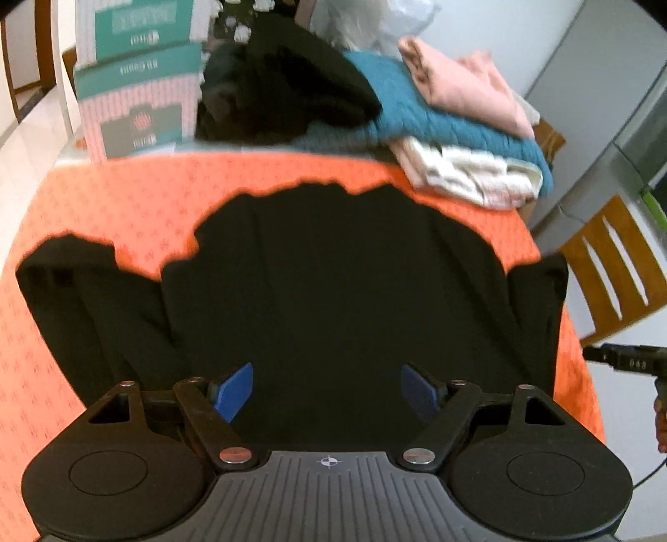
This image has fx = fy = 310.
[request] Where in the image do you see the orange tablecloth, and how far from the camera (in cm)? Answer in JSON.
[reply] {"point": [124, 200], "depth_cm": 29.5}
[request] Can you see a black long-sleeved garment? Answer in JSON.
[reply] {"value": true}
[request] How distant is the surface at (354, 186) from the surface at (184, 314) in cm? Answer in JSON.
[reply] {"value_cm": 28.0}
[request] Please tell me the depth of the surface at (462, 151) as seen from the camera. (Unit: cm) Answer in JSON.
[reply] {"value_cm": 41.5}
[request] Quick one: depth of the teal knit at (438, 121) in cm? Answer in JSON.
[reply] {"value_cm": 37.8}
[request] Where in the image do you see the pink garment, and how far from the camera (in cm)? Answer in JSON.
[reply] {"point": [466, 84], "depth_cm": 34.8}
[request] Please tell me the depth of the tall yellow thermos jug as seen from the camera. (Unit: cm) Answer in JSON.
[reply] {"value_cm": null}
